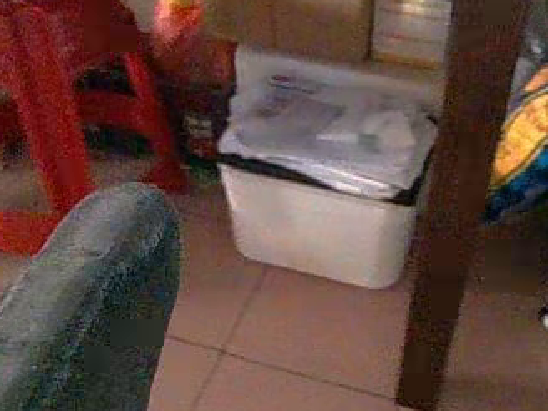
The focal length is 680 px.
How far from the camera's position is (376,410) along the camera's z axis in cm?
97.8

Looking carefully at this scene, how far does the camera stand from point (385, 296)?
115.2 centimetres

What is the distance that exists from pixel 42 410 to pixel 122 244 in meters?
0.023

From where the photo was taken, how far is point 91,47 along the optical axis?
1005 mm

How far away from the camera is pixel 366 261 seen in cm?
111.0

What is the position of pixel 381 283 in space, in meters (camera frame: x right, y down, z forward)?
(0.184, 0.132, 1.149)

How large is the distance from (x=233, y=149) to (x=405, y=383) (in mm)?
426

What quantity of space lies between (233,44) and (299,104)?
25.4 centimetres

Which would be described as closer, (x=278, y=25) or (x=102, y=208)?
(x=102, y=208)

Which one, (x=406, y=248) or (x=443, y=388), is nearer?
(x=443, y=388)

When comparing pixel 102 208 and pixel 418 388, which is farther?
pixel 418 388

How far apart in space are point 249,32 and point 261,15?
0.140 ft

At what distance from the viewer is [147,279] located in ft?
0.287

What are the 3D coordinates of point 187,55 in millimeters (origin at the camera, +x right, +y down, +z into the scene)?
(-160, -284, 1306)

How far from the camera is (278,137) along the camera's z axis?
1.046 m

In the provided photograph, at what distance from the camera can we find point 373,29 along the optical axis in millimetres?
1153

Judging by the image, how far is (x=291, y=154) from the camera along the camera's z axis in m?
1.019

